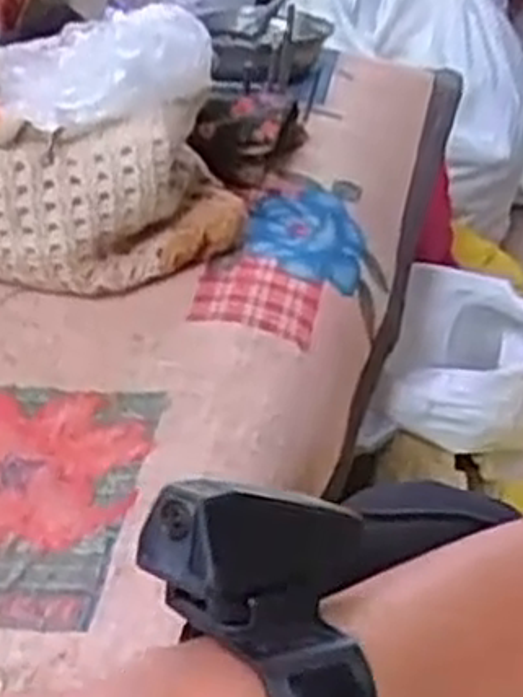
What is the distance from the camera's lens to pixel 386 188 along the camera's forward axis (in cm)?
89.0

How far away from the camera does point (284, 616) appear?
1.056 feet

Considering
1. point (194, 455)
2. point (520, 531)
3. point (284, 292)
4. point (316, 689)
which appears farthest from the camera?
point (284, 292)

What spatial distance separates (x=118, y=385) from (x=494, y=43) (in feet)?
3.532

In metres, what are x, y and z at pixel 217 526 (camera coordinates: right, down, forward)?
(-0.012, 0.049, 0.308)

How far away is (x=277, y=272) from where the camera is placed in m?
0.681

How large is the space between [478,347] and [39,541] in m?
0.667

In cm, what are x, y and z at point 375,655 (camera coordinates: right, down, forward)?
(3.3, 8.9, 32.6)

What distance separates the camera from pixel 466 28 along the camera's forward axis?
147.8cm

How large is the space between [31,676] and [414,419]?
492 mm

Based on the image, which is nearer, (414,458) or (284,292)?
(284,292)

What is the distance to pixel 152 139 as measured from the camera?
622 mm

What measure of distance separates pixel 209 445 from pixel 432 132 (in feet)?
1.672

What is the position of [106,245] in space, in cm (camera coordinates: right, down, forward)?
(-8.6, -5.7, 63.5)

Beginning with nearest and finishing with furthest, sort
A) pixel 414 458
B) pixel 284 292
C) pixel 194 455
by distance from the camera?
pixel 194 455 → pixel 284 292 → pixel 414 458

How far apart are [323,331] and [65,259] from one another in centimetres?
15.2

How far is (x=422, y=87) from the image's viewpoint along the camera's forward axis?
101.2 centimetres

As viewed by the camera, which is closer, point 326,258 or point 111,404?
point 111,404

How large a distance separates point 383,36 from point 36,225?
101.7cm

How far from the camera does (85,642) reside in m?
0.432

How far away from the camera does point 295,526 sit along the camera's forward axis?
0.331m

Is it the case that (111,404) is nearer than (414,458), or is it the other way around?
(111,404)

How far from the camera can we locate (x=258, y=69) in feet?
2.943
